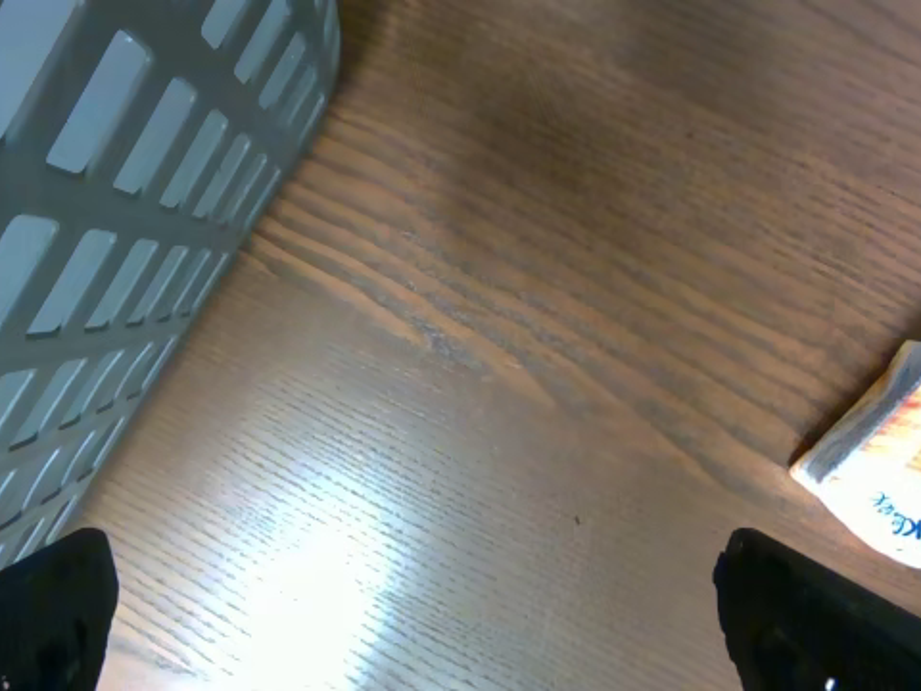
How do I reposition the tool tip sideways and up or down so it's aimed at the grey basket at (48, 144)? 6.6 centimetres left; 5.5 centimetres up
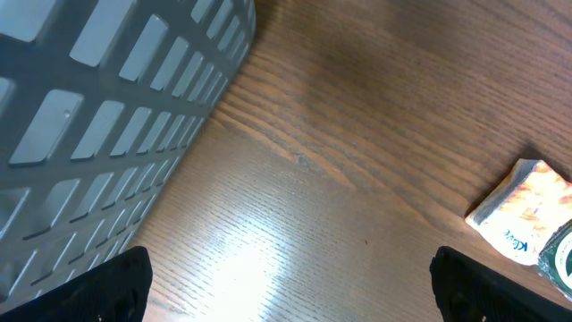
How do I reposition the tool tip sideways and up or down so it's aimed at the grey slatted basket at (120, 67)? 6.7 centimetres left; 5.5 centimetres up
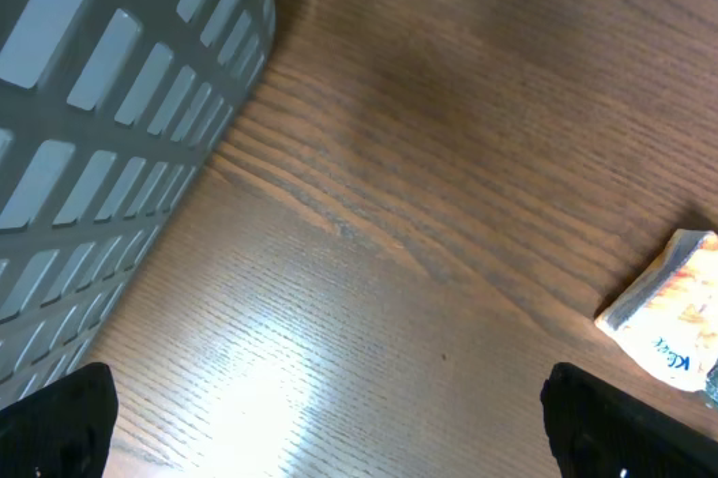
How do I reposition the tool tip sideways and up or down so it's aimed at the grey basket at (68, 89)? 6.6 centimetres left; 5.6 centimetres up
